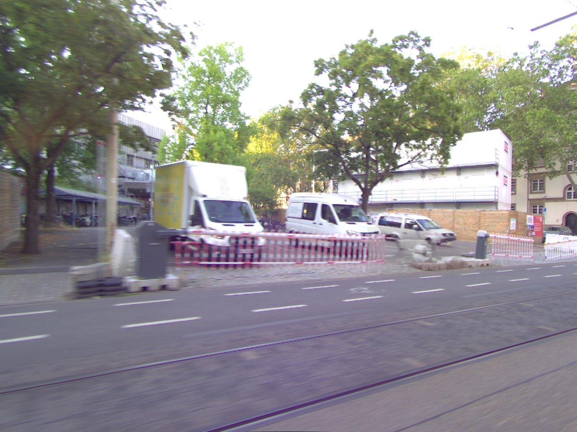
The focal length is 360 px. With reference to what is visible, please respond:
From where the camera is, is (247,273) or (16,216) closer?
(247,273)

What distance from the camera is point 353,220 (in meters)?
14.3

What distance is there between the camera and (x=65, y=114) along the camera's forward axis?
33.7ft

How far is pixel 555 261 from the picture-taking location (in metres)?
13.3

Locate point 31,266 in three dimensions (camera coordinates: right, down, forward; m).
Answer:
(-6.51, 1.22, 8.98)

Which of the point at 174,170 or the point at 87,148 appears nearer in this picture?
the point at 174,170

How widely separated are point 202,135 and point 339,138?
1184 centimetres

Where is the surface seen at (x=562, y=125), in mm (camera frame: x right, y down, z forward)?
(22710, -7202, 29464)

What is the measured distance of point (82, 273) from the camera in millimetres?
6904

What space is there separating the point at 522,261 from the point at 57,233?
65.3ft

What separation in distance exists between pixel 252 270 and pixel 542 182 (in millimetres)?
48526

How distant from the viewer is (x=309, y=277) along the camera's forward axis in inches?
344

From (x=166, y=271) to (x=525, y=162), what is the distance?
4621cm

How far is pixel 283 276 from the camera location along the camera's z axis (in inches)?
353

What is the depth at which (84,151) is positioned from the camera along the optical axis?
18302 millimetres

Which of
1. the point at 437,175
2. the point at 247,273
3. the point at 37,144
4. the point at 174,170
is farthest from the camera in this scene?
the point at 437,175

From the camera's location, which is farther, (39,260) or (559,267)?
(559,267)

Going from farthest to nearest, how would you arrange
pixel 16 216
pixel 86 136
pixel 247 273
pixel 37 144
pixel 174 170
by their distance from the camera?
pixel 86 136
pixel 16 216
pixel 174 170
pixel 37 144
pixel 247 273

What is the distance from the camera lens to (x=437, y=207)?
1195 inches

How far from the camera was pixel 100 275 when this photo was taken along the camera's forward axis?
22.9ft

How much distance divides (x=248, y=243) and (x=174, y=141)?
19.0 m

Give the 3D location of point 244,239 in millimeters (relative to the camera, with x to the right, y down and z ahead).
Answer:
(-1326, 682, 10736)

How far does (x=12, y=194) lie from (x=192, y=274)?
9.41m
